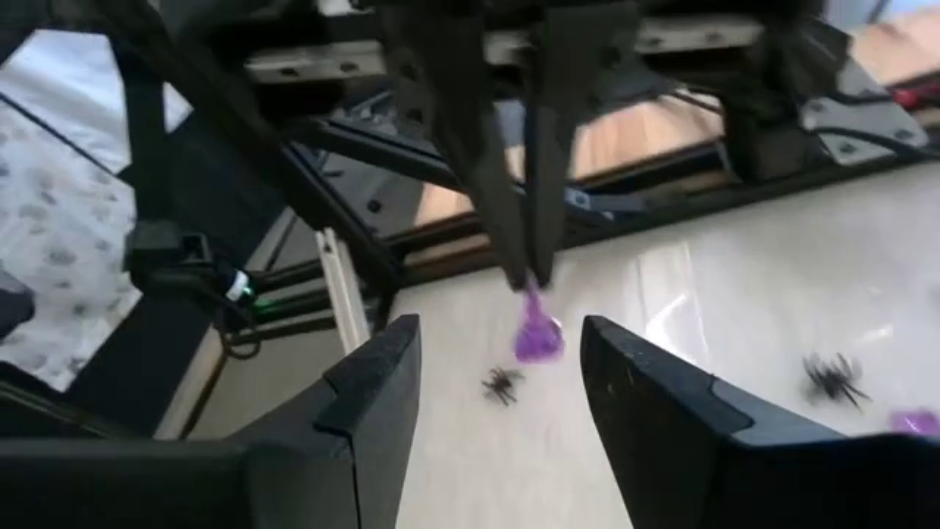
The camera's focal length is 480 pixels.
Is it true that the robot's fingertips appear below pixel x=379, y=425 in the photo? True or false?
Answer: False
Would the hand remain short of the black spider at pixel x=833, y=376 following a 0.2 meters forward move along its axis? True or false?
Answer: False
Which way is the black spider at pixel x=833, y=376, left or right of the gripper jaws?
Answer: right
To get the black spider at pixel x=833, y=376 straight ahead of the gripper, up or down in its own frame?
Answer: down
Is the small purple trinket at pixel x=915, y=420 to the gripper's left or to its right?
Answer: right
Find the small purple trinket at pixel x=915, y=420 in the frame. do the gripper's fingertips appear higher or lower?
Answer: Higher
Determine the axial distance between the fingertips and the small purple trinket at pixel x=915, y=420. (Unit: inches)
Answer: 4.0
